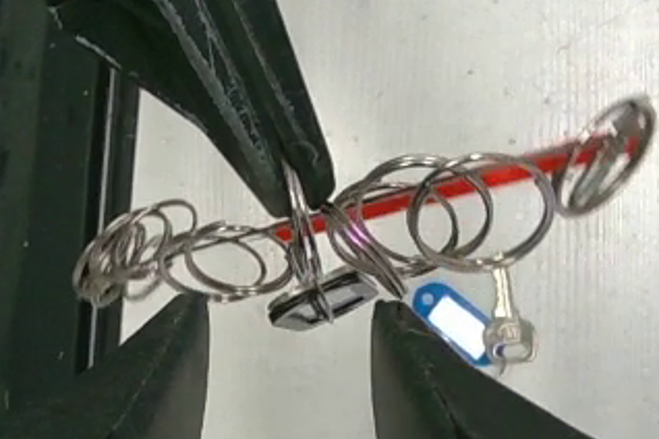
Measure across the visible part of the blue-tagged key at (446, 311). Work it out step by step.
Physical span ≈ 4.4 cm
Edge pixels: (418, 286), (489, 348)
Apparent span = sqrt((489 - 418)^2 + (348 - 286)^2) = 94 px
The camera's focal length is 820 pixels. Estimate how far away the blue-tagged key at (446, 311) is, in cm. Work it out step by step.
Depth = focal length * physical span / apparent span = 820 * 4.4 / 94 = 38.4 cm
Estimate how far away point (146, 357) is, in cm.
10.9
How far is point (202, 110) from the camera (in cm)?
15.9
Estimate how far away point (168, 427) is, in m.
0.103
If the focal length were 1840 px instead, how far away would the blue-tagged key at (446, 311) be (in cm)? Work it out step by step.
Depth = focal length * physical span / apparent span = 1840 * 4.4 / 94 = 86.1 cm
